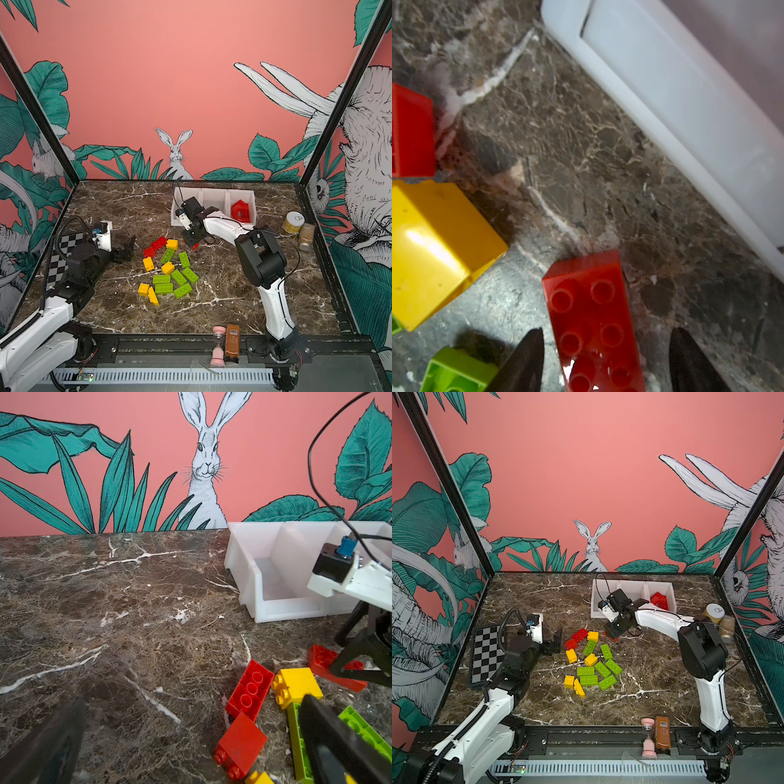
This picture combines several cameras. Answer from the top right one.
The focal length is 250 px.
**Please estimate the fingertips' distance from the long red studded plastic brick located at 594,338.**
roughly 0.5 centimetres

